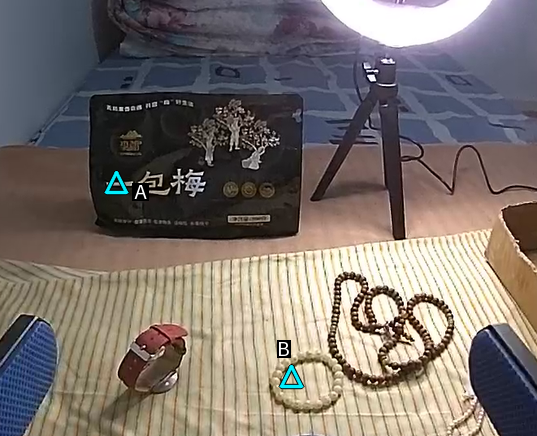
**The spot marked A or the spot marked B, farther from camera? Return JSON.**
{"value": "spot marked A"}

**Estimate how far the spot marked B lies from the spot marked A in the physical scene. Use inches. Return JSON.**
{"value_in": 11.2}

